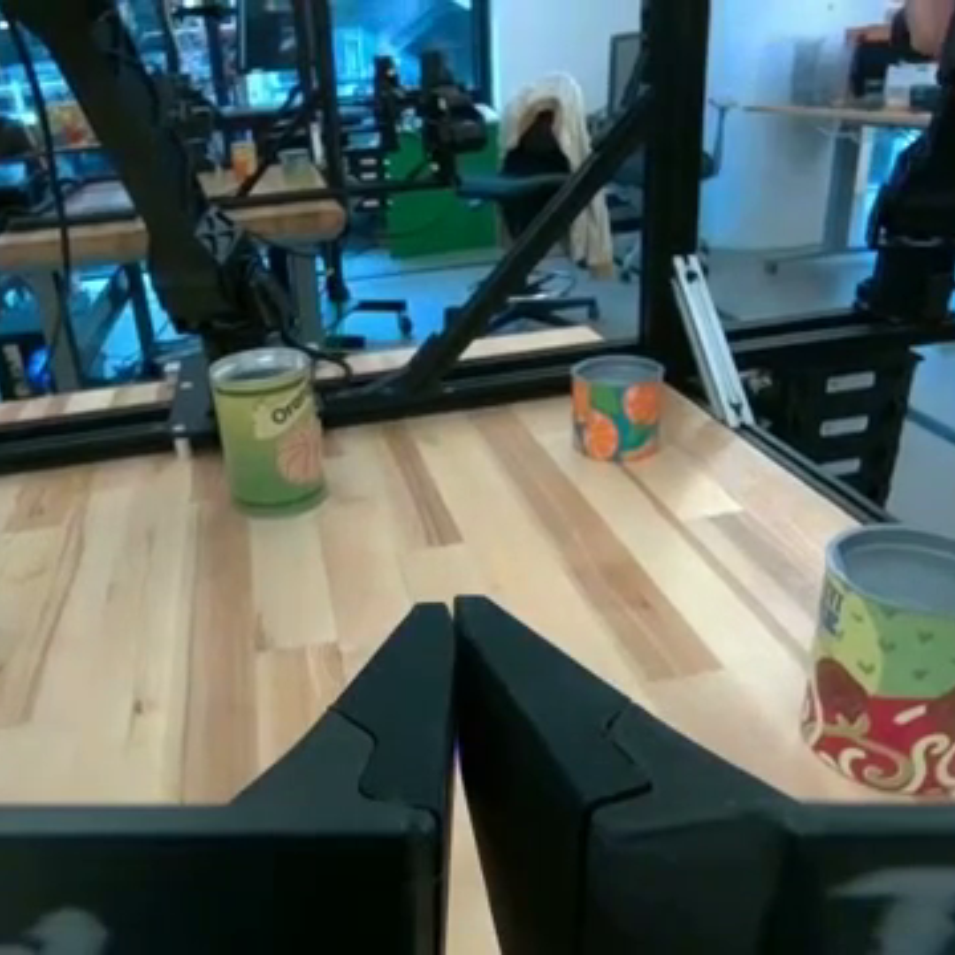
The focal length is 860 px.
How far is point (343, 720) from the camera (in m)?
0.072
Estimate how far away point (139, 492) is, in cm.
64.8
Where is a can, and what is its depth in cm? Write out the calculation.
Pixel: (261, 380)
Edge pixels: (257, 349), (282, 514)
Span in the image = sqrt((282 - 257)^2 + (514 - 349)^2) = 167 px
Actual span ≈ 11.3 cm
Distance = focal length * actual span / span in the image = 860 * 11.3 / 167 = 58.2 cm
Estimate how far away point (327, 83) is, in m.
2.423
